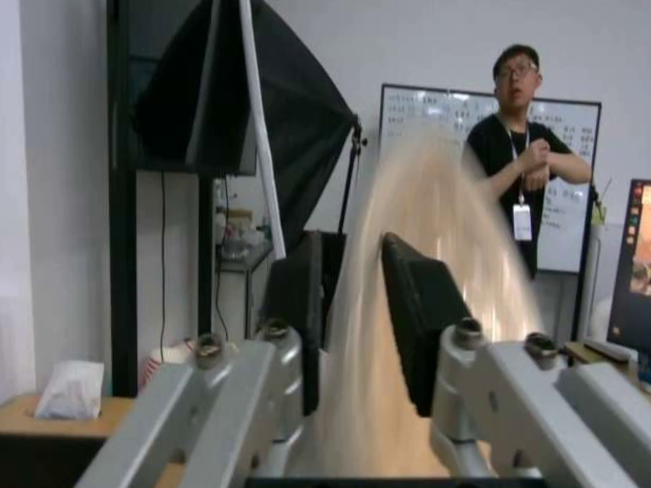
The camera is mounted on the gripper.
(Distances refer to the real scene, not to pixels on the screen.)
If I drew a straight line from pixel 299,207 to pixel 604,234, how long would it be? 254.9 centimeters
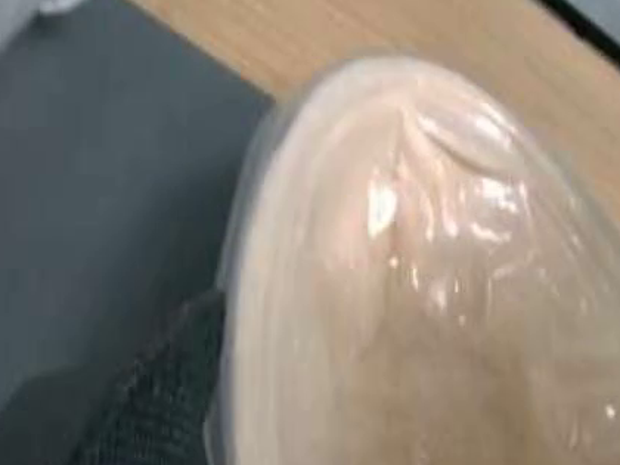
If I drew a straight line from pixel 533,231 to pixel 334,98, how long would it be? 8.0 centimeters
